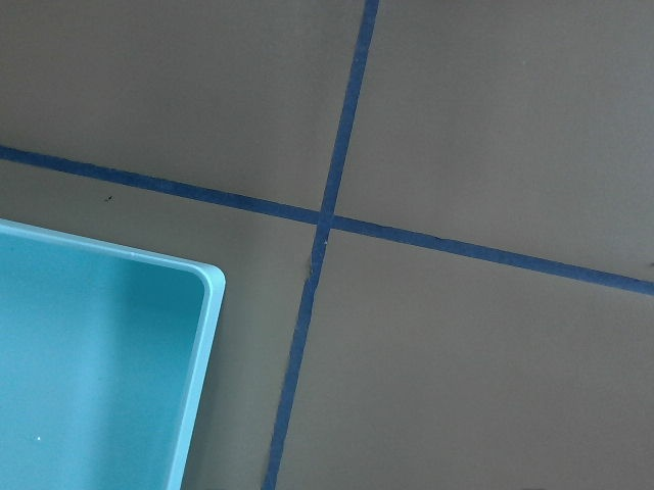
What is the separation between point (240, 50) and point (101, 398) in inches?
11.03

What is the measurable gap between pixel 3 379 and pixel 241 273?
19.2 centimetres

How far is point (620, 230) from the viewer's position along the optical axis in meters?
0.370

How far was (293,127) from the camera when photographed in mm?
358

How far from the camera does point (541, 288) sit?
0.368 m

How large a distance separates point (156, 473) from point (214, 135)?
10.12 inches

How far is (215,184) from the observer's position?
35.6cm

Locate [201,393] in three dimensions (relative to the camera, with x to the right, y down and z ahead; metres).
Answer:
(-0.095, 0.113, 0.357)

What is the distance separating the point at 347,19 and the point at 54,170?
247 millimetres

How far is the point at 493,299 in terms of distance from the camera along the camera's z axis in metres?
0.367

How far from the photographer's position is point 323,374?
1.187 feet

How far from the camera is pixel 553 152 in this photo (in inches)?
14.44

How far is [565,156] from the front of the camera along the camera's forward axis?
0.367 metres

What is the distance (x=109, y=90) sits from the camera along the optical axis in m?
0.351

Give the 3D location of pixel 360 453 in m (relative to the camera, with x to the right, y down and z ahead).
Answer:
(0.025, 0.162, 0.364)

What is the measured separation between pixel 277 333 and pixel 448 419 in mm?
148

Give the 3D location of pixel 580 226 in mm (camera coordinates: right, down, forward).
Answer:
(197, -14, 369)

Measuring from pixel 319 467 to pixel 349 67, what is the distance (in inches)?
12.06
